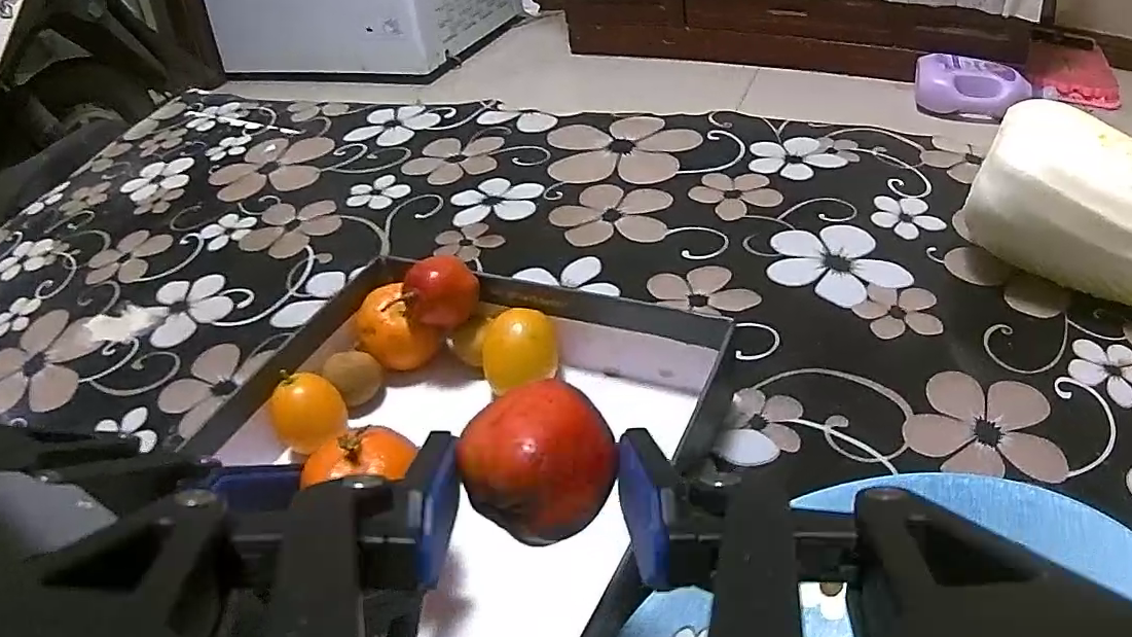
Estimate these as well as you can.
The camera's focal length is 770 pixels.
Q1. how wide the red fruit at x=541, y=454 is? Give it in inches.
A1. 1.1in.

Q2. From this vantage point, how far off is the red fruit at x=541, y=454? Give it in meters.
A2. 0.131m.

